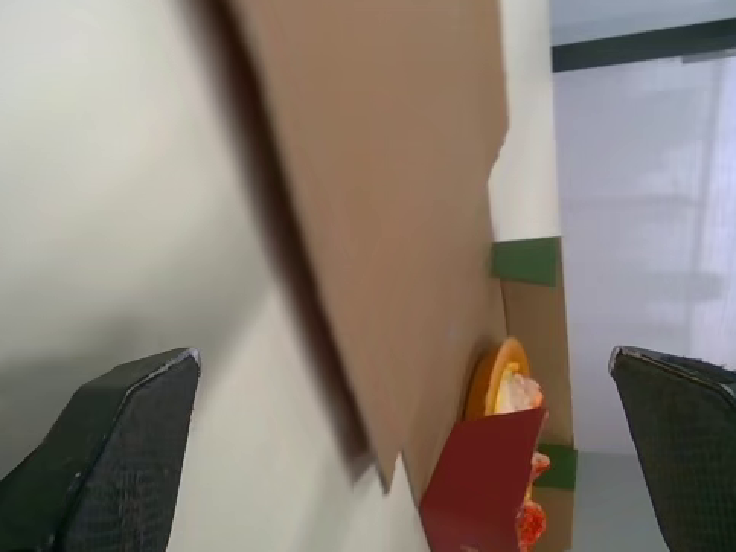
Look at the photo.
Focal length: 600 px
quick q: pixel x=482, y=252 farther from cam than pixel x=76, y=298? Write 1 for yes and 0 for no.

1

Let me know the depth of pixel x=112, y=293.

Approximately 0.103 m.

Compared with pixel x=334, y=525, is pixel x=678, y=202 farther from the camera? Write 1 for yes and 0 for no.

1

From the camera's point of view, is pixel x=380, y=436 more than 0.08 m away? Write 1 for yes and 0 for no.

1

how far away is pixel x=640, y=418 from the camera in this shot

Approximately 0.094 m.

